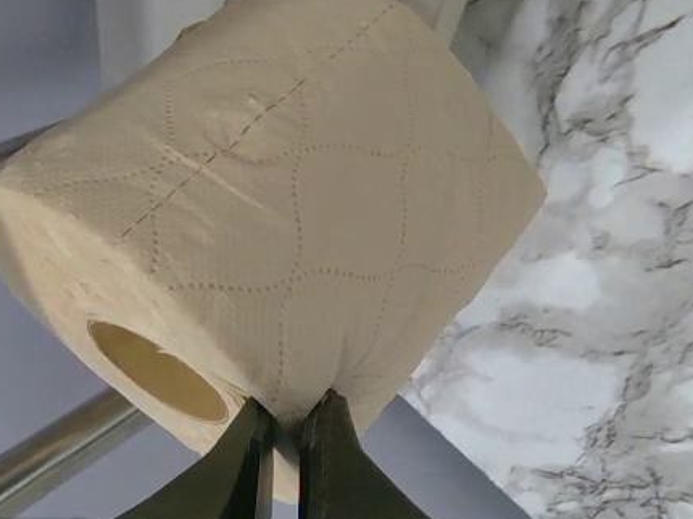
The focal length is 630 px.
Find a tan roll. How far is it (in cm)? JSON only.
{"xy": [265, 223], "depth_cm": 12.4}
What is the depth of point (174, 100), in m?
0.13
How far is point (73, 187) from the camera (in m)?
0.12
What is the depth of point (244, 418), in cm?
12.4
